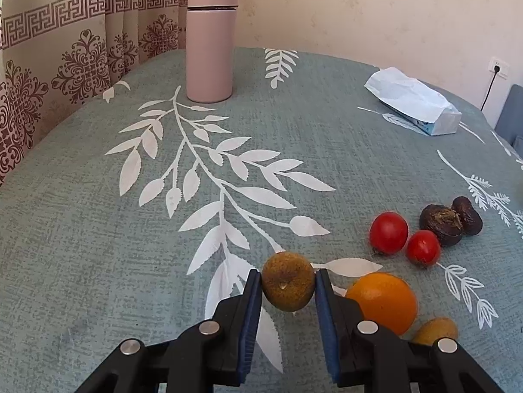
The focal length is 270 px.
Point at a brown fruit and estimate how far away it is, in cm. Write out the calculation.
Location: (288, 286)
Edges: (287, 251), (287, 312)
Apparent size = 312 - 251 = 61 px
True size ≈ 2.7 cm
Distance = focal length * true size / apparent size = 270 * 2.7 / 61 = 12.0 cm
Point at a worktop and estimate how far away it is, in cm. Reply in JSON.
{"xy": [75, 269], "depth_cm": 12.4}
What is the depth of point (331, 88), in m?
0.397
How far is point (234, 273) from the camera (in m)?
0.153
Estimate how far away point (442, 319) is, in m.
0.125
